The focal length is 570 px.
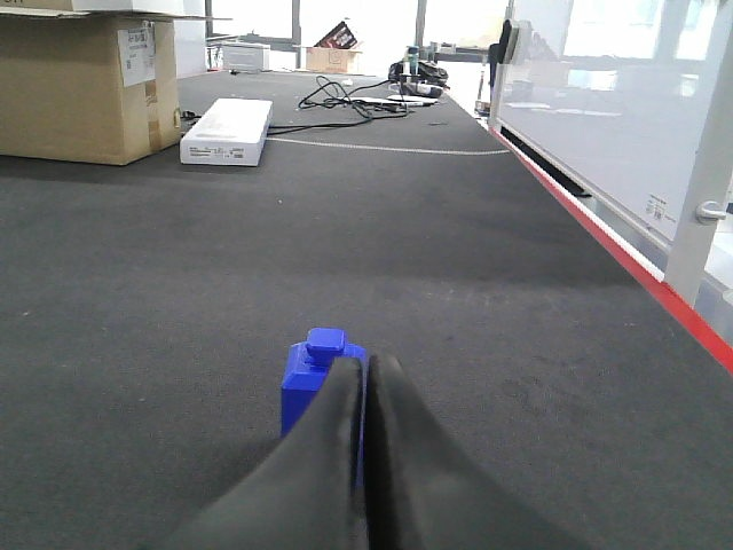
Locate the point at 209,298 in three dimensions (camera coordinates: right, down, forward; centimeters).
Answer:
(-15.2, 4.1, 55.4)

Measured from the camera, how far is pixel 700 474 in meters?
0.366

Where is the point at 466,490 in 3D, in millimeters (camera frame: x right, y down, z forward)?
(13, 31, 75)

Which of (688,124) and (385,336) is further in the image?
(688,124)

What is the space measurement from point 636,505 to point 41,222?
0.710 meters

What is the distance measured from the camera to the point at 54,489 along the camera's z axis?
0.325 metres

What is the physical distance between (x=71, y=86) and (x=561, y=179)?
0.896 metres

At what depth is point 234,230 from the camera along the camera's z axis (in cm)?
73.7

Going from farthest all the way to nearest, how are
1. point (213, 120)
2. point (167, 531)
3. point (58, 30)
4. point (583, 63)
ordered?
point (213, 120) > point (583, 63) > point (58, 30) > point (167, 531)

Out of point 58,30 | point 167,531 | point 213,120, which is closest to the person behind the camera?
point 167,531

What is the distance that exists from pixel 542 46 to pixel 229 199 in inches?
34.96

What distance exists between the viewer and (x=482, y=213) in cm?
87.0

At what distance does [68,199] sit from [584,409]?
2.392 ft

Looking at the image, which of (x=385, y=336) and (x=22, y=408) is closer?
(x=22, y=408)

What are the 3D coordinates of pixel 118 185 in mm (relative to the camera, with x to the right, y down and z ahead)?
(-386, -112, 896)

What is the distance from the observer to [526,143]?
1383mm

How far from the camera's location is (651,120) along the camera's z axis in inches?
30.00

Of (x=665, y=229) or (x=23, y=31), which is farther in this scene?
(x=23, y=31)

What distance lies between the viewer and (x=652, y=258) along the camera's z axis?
70.4 cm

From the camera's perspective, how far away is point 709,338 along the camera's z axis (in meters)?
0.537

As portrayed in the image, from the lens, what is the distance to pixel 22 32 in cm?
90.8

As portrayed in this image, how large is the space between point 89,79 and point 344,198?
460 mm

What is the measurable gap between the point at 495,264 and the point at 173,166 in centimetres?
62.7
